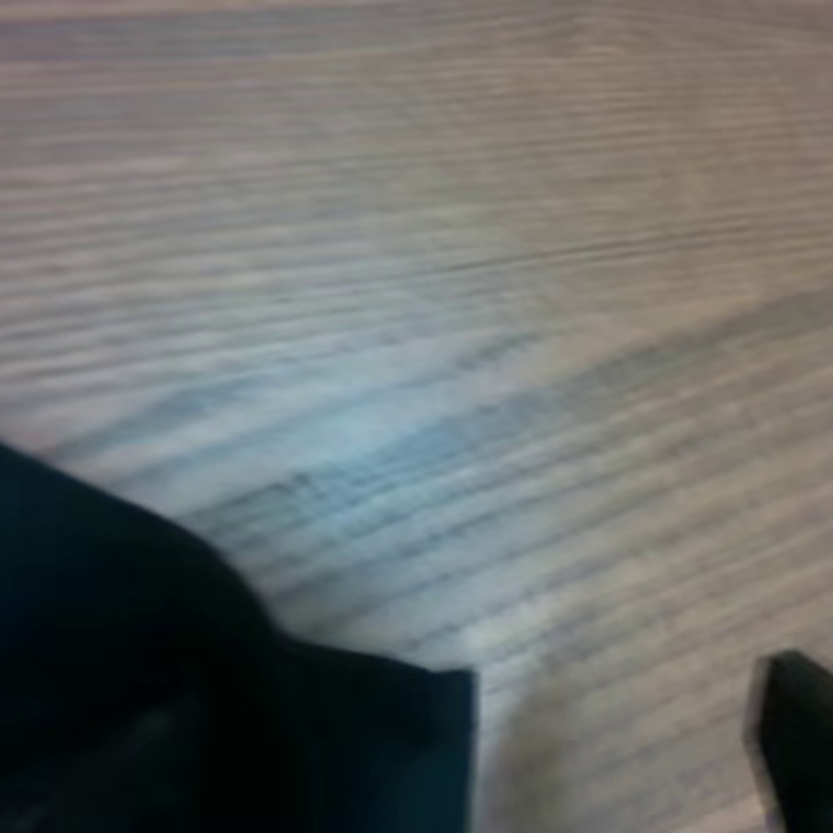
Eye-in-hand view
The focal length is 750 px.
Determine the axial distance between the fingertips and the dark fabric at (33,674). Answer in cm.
~3.5 cm
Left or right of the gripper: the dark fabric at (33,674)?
left
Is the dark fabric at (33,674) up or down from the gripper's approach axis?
down
